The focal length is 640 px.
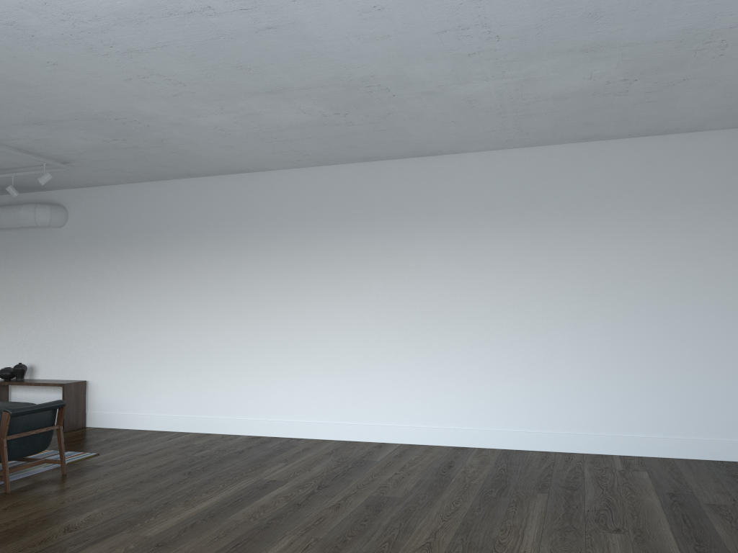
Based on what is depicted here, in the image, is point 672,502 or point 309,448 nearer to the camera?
point 672,502

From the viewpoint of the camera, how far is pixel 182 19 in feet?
12.4

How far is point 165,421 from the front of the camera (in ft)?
26.6

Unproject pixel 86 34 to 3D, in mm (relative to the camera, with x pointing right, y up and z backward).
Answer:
(-1755, 1505, -3965)

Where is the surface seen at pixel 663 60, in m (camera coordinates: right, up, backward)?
(2.08, 1.53, -4.51)

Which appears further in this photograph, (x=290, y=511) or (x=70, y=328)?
(x=70, y=328)

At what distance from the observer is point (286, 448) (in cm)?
699

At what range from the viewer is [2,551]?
4.04 m

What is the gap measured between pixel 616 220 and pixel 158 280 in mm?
5576

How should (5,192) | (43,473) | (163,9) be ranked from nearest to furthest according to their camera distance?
(163,9) < (43,473) < (5,192)

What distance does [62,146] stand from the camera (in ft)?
21.6

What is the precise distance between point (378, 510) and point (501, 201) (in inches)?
143

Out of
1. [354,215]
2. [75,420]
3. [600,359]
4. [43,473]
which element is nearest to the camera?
[43,473]

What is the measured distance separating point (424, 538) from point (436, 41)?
10.6 ft

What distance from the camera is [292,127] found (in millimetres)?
6031

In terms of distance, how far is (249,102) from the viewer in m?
5.29

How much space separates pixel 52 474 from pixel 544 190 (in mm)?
5620

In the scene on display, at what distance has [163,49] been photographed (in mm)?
4205

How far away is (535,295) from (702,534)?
3035mm

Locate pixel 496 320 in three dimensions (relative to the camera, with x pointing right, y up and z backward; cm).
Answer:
(138, -48, -689)

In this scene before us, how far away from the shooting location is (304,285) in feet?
25.0

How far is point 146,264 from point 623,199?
19.1ft

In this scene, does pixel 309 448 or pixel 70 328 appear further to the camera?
pixel 70 328
